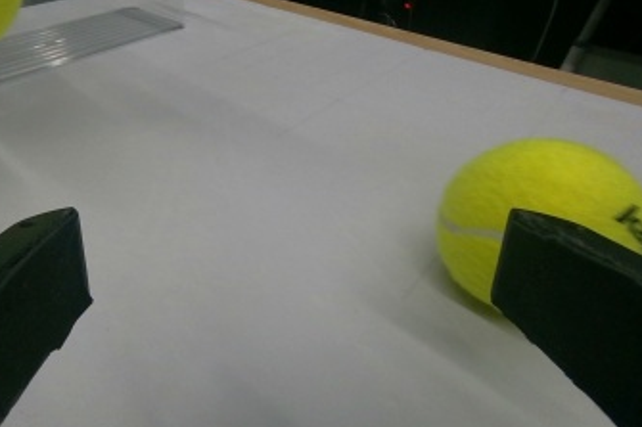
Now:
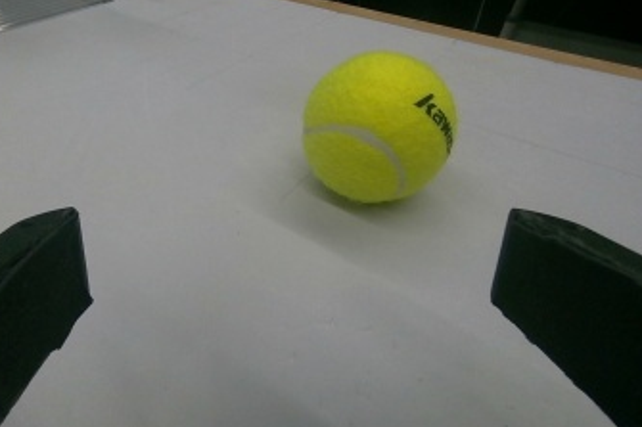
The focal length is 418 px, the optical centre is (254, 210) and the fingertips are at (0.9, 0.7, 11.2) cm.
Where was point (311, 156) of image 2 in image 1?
[455, 257]
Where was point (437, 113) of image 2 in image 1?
[641, 230]
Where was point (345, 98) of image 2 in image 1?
[518, 202]
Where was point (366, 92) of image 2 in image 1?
[549, 199]
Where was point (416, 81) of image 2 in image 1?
[615, 188]
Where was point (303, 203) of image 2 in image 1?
[431, 304]
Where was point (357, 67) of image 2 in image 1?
[530, 162]
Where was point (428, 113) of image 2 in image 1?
[631, 231]
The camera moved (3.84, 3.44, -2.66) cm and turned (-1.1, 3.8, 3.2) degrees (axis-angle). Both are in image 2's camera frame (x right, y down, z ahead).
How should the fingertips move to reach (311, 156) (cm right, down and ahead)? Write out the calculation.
In image 1: (455, 257)
Lens distortion: small
Without the rotation = (455, 257) rotated by (1.1, -3.8, -3.2) degrees = (424, 237)
Parallax in x = 424 − 311 = 113 px
Pixels from centre = 424 − 254 = 170 px
Depth = (focal length × move right − pixels from centre × move ahead) / parallax = (418 × 3.84 − 170 × (-2.66)) / 113 = (1605.12 − (-452.2)) / 113 = 2057.32 / 113 = 18.2 cm
Right of the camera = (x − centre x) × depth / focal length = (311 − 254) × 18.2 / 418 = 2.5 cm
Down from the camera = (y − centre y) × depth / focal length = (156 − 210) × 18.2 / 418 = -2.4 cm
Offset = (right, down, depth) − fingertips = (2.5, -2.4, 18.2) − (0.9, 0.7, 11.2) = (1.6, -3.1, 7.0) cm
Is that point where the fingertips would close? no
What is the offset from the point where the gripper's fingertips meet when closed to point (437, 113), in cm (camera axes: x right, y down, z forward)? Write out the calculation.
In image 1: (641, 230)
Lens distortion: small
Without the rotation = (641, 230) rotated by (1.1, -3.8, -3.2) degrees = (593, 201)
Parallax in x = 593 − 437 = 156 px
Pixels from centre = 593 − 254 = 339 px
Depth = (focal length × move right − pixels from centre × move ahead) / parallax = (418 × 3.84 − 339 × (-2.66)) / 156 = (1605.12 − (-901.74)) / 156 = 2506.86 / 156 = 16.1 cm
Right of the camera = (x − centre x) × depth / focal length = (437 − 254) × 16.1 / 418 = 7.0 cm
Down from the camera = (y − centre y) × depth / focal length = (113 − 210) × 16.1 / 418 = -3.7 cm
Offset = (right, down, depth) − fingertips = (7.0, -3.7, 16.1) − (0.9, 0.7, 11.2) = (6.1, -4.4, 4.9) cm
Is that point where the fingertips would close? no
